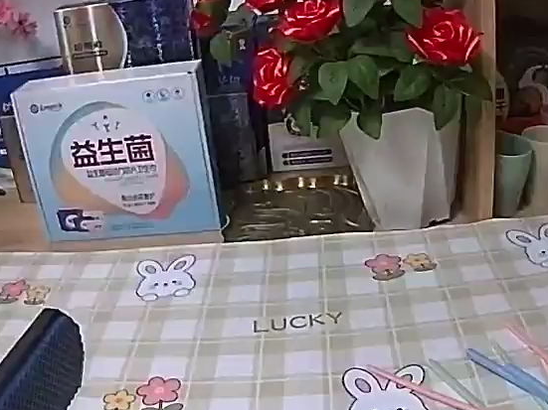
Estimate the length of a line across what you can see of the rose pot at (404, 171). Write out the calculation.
True span ≈ 13.0 cm
Edge pixels: (357, 180), (455, 158)
Apparent span = √((455 - 357)² + (180 - 158)²) = 100 px
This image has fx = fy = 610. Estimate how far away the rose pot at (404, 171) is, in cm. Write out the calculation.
Distance from the camera = focal length × true span / apparent span = 610 × 13.0 / 100 = 79.3 cm
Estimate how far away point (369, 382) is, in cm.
51.9
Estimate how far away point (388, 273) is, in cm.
68.3
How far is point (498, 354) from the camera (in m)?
0.534
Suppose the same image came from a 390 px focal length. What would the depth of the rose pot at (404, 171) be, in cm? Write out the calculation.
Distance from the camera = focal length × true span / apparent span = 390 × 13.0 / 100 = 50.7 cm
